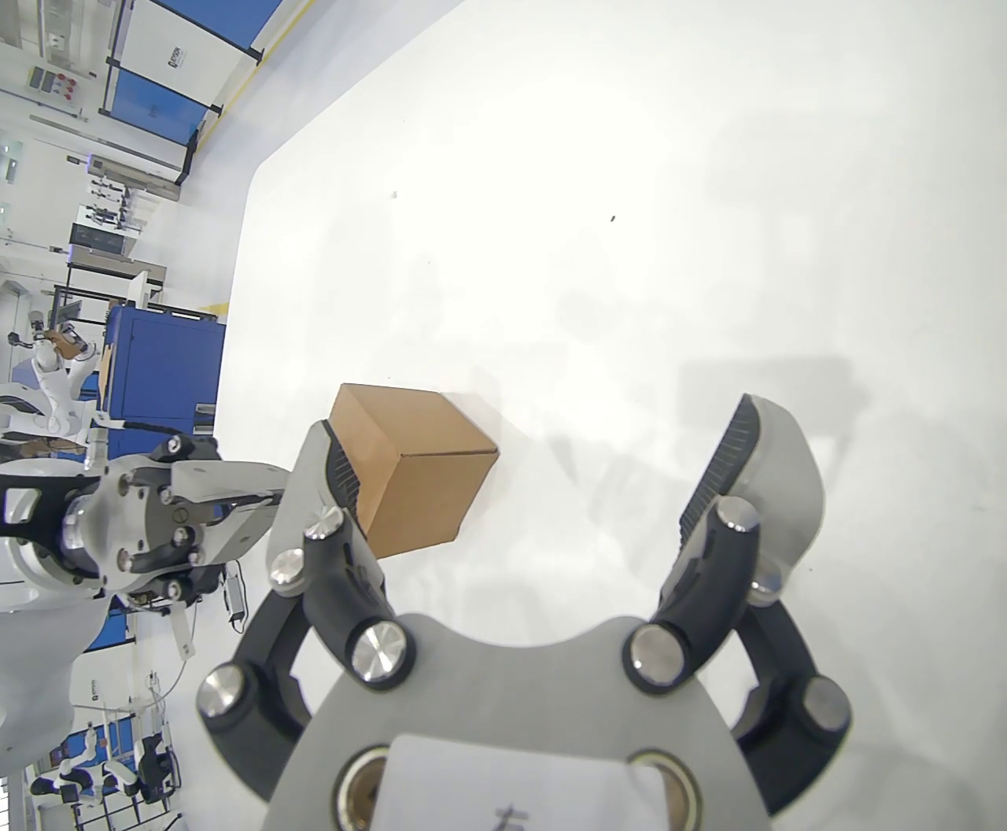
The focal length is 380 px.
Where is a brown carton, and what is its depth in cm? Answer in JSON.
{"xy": [421, 463], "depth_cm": 20.7}
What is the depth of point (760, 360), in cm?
17.6
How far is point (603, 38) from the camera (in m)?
0.240
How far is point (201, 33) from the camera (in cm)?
298.3
